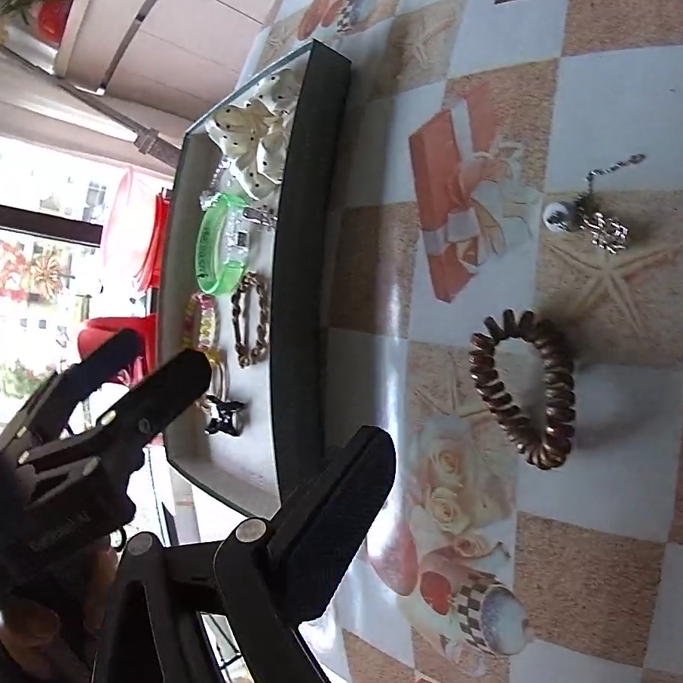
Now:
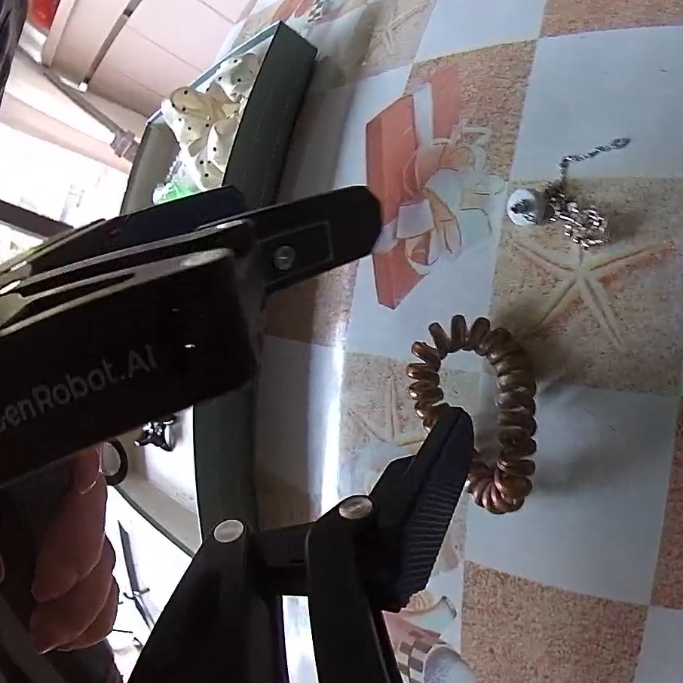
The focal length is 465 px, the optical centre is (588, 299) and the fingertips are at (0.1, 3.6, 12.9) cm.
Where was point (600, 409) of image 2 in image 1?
[624, 382]
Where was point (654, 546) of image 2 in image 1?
[670, 494]
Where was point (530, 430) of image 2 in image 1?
[569, 402]
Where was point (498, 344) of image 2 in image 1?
[542, 333]
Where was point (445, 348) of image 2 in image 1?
[498, 337]
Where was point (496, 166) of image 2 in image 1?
[531, 178]
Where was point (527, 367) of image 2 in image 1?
[565, 350]
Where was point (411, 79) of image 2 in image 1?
[446, 95]
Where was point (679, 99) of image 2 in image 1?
out of view
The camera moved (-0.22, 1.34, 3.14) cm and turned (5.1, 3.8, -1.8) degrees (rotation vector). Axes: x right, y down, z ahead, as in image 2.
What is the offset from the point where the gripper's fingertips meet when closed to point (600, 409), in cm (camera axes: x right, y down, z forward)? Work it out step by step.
In image 1: (624, 382)
Lens distortion: too large to triangulate
Depth by eye ≈ 13.5 cm
Right of the camera = (x − centre x) × depth / focal length = (600 − 588) × 13.5 / 465 = 0.3 cm
Down from the camera = (y − centre y) × depth / focal length = (409 − 299) × 13.5 / 465 = 3.2 cm
From the fingertips = (right, down, depth) − fingertips = (0.3, 3.2, 13.5) − (0.1, 3.6, 12.9) = (0.2, -0.4, 0.6) cm
Between the fingers? maybe
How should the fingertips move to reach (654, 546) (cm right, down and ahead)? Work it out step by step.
In image 1: (670, 494)
Lens distortion: noticeable, but triangulation still works here
Without the rotation = (670, 494) rotated by (-5.1, -3.8, 1.8) degrees = (634, 545)
Shift in x = 634 − 654 = -20 px
Pixels from centre = 634 − 588 = 46 px
Depth = (focal length × move right − pixels from centre × move ahead) / shift = (465 × (-0.22) − 46 × 3.14) / (-20) = (-102.3 − 144.44) / (-20) = -246.74 / (-20) = 12.3 cm
Right of the camera ≈ 2.0 cm
Down from the camera ≈ 7.3 cm
From the fingertips = (right, down, depth) − fingertips = (2.0, 7.3, 12.3) − (0.1, 3.6, 12.9) = (1.9, 3.7, -0.6) cm
Between the fingers? no
